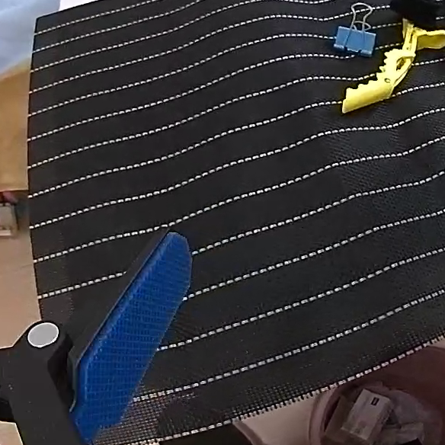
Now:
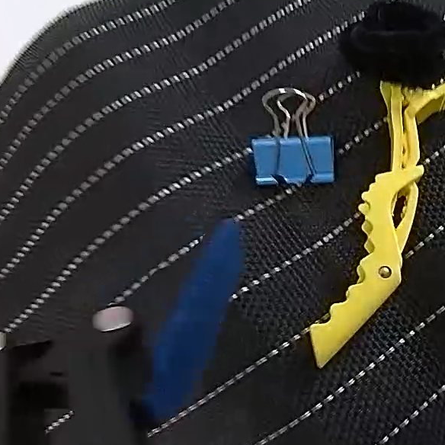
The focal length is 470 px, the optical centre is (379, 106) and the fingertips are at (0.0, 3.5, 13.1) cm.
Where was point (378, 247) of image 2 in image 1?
[385, 72]
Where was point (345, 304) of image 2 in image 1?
[365, 86]
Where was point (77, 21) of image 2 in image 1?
out of view
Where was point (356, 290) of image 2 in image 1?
[371, 83]
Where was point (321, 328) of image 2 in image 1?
[352, 90]
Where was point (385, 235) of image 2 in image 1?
[390, 70]
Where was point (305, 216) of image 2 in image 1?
[353, 66]
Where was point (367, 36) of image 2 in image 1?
out of view
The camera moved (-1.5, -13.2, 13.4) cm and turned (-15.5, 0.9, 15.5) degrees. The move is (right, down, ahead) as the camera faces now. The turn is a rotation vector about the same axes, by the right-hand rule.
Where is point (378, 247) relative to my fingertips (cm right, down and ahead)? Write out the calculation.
Same point in image 1: (385, 72)
Lens distortion: small
Without the rotation = (385, 72) rotated by (15.5, -0.9, -15.5) degrees = (350, -59)
Parallax in y = -59 − 247 = -306 px
Pixels from centre = -59 − 106 = -165 px
Depth = (focal length × move down − pixels from centre × move ahead) / parallax = (470 × (-13.2) − (-165) × 13.4) / (-306) = (-6204 − (-2211)) / (-306) = -3993 / (-306) = 13.0 cm
Right of the camera = (x − centre x) × depth / focal length = (378 − 379) × 13.0 / 470 = 0.0 cm
Down from the camera = (y − centre y) × depth / focal length = (247 − 106) × 13.0 / 470 = 3.9 cm
Offset = (right, down, depth) − fingertips = (0.0, 3.9, 13.0) − (0.0, 3.5, 13.1) = (0.0, 0.4, -0.1) cm
Would closing now pinch that exact spot? yes
